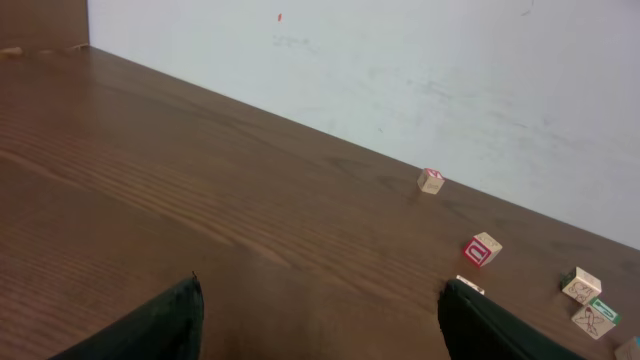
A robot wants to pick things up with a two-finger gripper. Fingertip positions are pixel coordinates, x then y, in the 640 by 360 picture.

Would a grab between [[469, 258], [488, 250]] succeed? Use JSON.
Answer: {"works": true}

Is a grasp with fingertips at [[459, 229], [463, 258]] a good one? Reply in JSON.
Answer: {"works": false, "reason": "slips"}

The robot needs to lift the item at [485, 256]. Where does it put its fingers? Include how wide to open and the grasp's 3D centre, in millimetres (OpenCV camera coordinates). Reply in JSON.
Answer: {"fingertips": [[461, 240], [494, 270]], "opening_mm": 54, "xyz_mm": [202, 96, 420]}

